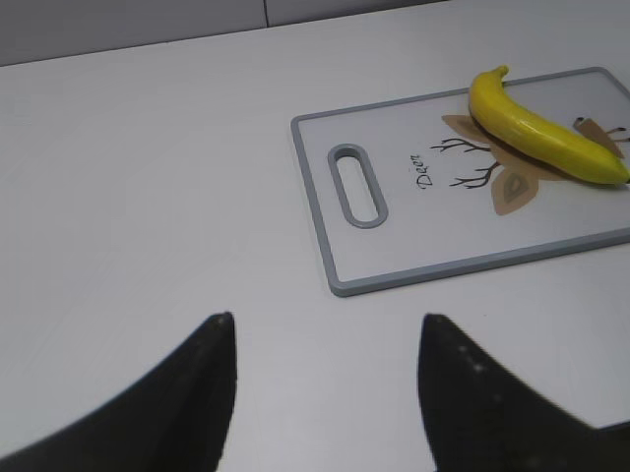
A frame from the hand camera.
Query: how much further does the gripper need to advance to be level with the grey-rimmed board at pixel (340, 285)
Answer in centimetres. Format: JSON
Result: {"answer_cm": 24.1}
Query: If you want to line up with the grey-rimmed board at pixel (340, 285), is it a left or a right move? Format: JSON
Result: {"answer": "right"}
